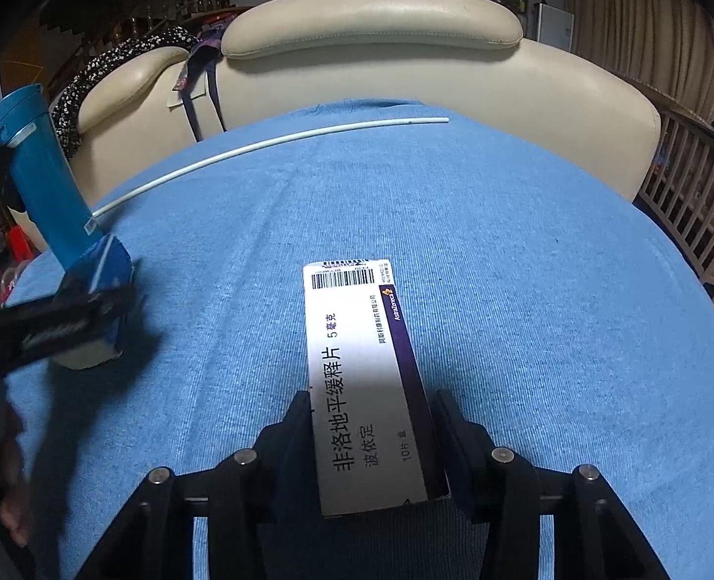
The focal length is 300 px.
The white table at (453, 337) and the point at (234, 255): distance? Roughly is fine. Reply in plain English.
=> I can't answer that: there isn't a white table in the photo.
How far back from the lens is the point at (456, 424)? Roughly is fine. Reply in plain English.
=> The distance between the lens and the point at (456, 424) is 0.08 meters.
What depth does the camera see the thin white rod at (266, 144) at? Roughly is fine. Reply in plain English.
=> The thin white rod at (266, 144) has a depth from the camera of 0.35 meters.
